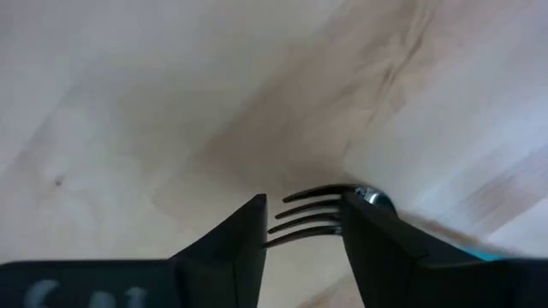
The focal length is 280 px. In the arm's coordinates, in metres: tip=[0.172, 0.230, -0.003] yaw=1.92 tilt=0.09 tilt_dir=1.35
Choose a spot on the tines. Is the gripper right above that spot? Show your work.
Tines: at (310, 217)
Where the gripper would land: (299, 194)
Offset right in the picture: about 0.006 m
Offset up in the picture: about -0.013 m
Picture right, in the arm's axes = (cos(yaw), sin(yaw)) = (cos(1.92), sin(1.92)) = (-0.342, 0.940)
Picture up, in the arm's axes = (-sin(yaw), cos(yaw)) = (-0.940, -0.342)
Move = offset right * picture right + offset up * picture up = 0.006 * (-0.342, 0.940) + (-0.013) * (-0.940, -0.342) = (0.010, 0.010) m
New position = tip + move = (0.172, 0.230) + (0.010, 0.010) = (0.182, 0.240) m
Distance to move = sqrt(0.010^2 + 0.010^2) = 0.014 m
Lined up (within 0.02 m)? 0.014 < 0.02, so yes
